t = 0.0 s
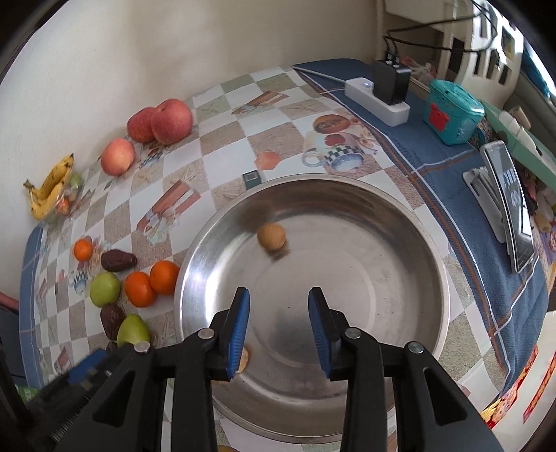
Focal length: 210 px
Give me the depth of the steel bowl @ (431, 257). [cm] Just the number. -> 14.7
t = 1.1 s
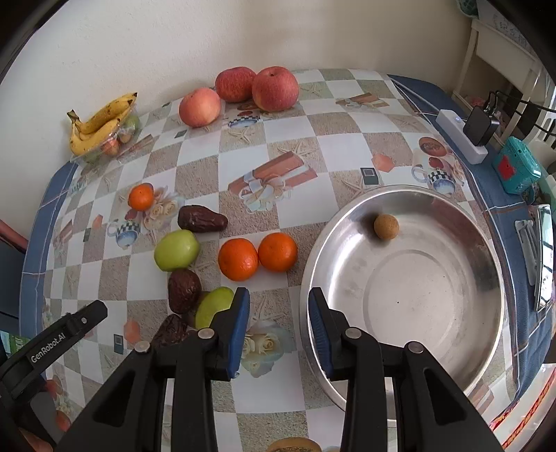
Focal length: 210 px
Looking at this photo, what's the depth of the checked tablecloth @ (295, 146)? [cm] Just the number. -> 25.7
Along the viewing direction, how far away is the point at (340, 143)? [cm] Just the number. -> 25.2
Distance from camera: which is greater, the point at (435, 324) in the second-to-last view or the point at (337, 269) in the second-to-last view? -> point at (337, 269) in the second-to-last view
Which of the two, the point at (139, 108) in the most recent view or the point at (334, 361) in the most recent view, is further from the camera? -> point at (139, 108) in the most recent view
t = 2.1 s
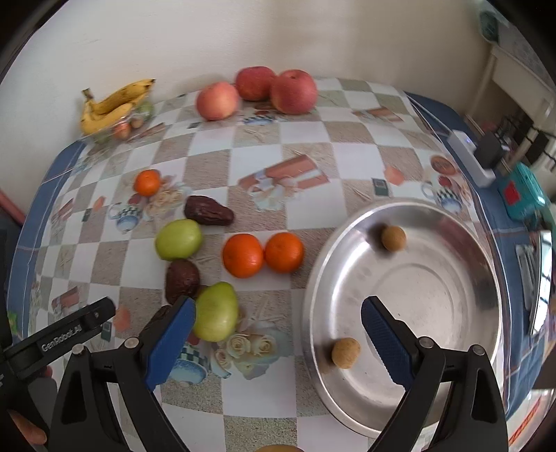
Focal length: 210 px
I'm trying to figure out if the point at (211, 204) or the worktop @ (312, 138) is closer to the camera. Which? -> point at (211, 204)
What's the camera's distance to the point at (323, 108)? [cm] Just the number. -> 31.5
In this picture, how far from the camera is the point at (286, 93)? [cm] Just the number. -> 26.6
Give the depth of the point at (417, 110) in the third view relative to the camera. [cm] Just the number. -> 32.0
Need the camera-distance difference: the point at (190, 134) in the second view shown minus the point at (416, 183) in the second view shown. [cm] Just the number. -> 8.3
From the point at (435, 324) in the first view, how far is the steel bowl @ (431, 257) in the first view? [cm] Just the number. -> 5.7
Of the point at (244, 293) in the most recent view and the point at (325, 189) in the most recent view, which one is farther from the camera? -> point at (325, 189) in the most recent view
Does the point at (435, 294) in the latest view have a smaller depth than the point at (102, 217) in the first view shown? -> Yes.
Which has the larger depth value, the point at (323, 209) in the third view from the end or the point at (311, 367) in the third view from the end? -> point at (323, 209) in the third view from the end
